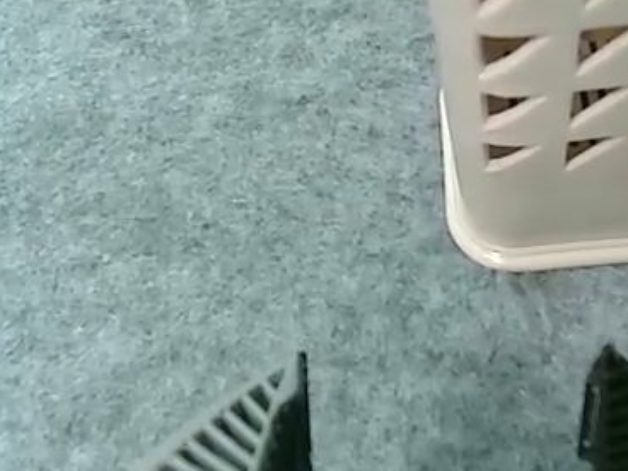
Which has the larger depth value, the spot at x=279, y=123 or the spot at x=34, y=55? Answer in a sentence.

Seen from the camera, of the spot at x=279, y=123 and the spot at x=34, y=55 the further one is the spot at x=34, y=55.

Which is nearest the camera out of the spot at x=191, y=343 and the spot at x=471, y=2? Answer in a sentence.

Between the spot at x=191, y=343 and the spot at x=471, y=2, the one that comes first in depth is the spot at x=471, y=2.

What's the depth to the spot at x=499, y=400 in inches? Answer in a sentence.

Seen from the camera, the spot at x=499, y=400 lies at a depth of 6.7 inches.

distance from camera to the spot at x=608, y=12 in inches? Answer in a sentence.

The z-distance from the camera to the spot at x=608, y=12 is 4.3 inches.

